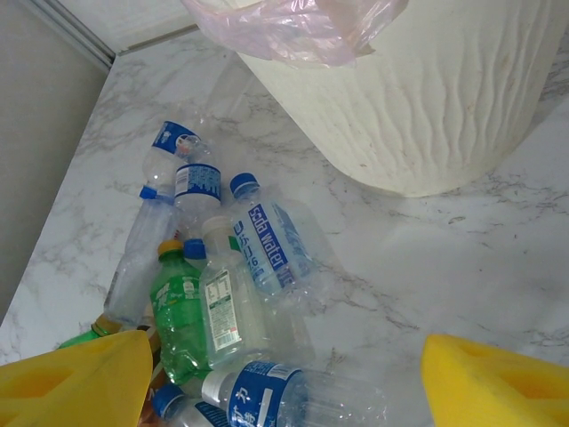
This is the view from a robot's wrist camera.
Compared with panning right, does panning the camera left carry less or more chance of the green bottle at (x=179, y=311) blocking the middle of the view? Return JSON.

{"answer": "more"}

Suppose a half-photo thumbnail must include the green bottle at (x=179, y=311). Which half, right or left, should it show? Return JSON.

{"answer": "left"}

